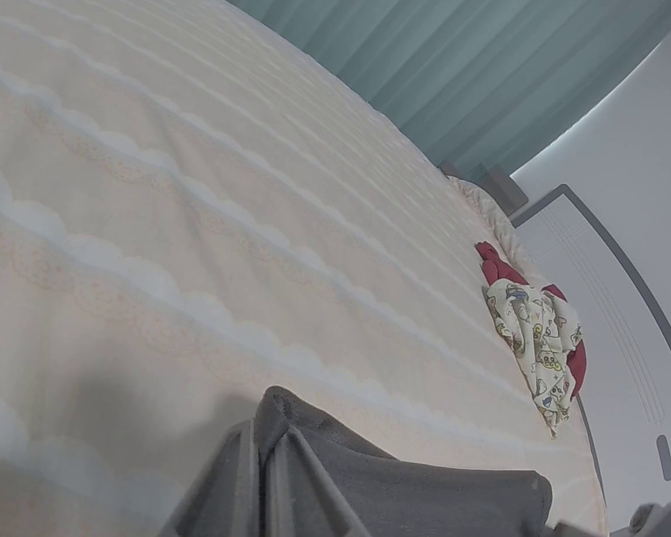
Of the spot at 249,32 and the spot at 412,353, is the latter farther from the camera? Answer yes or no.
No.
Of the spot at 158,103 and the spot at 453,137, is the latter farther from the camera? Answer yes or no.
Yes.
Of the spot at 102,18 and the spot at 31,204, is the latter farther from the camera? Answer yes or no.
No.
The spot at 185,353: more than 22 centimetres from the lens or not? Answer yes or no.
No.
